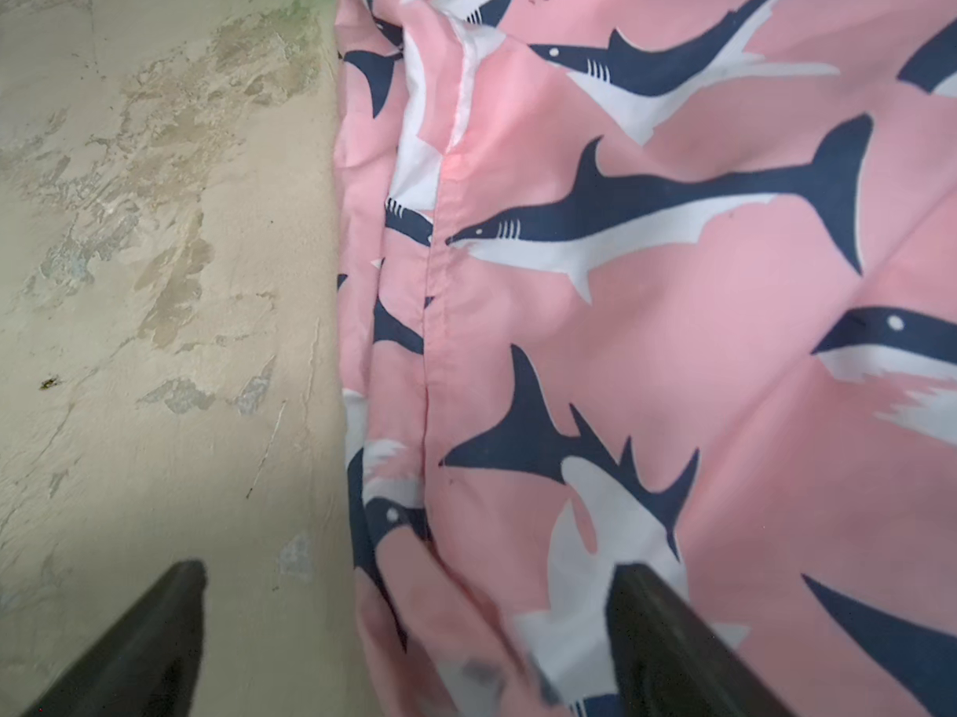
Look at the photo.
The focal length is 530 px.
The up/down offset of the pink shark-print shorts at 749,325 from the tool axis, in the end effector's frame, is 0.008 m up.
Along the gripper's pointing direction, the pink shark-print shorts at 749,325 lie ahead of the fingertips by 0.076 m.
The side-to-side move that centers the gripper on the pink shark-print shorts at 749,325 is 0.100 m to the right.
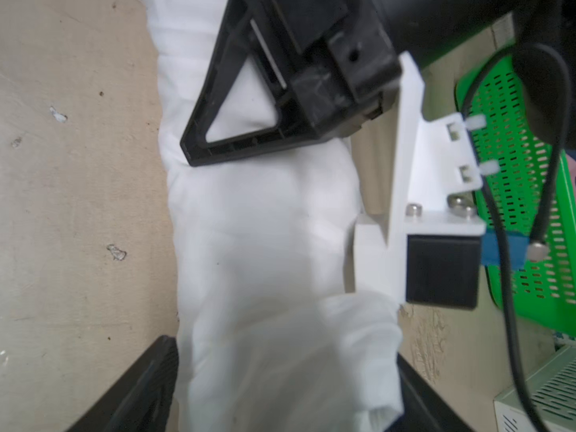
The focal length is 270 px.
Along the gripper's pointing direction, the green basket at 552,284 lies ahead of the fingertips by 0.157 m.
The side-to-side move that centers the gripper on the green basket at 552,284 is 0.295 m to the right.
